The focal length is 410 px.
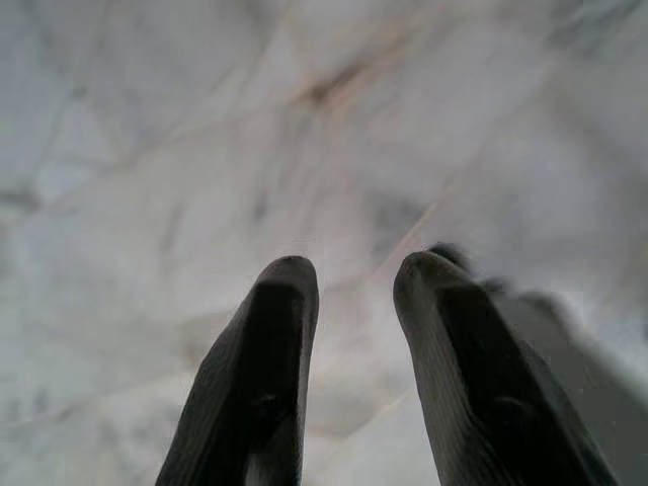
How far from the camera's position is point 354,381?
0.68 m

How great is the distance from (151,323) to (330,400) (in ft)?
1.27

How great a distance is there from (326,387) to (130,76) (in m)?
0.71

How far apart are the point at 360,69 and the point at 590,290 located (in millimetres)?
490

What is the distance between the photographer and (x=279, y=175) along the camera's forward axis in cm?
71.4

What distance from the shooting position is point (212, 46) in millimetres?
791

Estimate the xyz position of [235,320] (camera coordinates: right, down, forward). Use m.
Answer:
(-0.017, 0.014, 0.075)

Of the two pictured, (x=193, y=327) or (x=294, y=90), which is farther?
(x=193, y=327)

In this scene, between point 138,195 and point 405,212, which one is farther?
point 138,195

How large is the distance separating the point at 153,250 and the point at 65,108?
356 millimetres

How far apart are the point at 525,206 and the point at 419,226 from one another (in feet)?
0.53

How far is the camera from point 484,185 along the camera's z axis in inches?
25.03

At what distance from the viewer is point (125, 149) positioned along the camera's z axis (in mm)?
823

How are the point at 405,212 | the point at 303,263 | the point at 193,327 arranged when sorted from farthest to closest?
the point at 193,327 > the point at 405,212 > the point at 303,263

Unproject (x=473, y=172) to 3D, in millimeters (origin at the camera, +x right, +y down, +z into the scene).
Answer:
(227, -108, 639)

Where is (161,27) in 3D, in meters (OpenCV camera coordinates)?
(-0.330, -0.426, 0.817)

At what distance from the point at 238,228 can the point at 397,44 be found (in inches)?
16.11

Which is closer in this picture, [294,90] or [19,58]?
[294,90]

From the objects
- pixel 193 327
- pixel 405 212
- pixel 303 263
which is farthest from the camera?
pixel 193 327

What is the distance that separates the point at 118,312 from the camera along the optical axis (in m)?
0.83

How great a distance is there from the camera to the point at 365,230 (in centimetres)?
67.6

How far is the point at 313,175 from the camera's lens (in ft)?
2.28

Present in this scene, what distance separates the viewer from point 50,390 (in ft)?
2.85
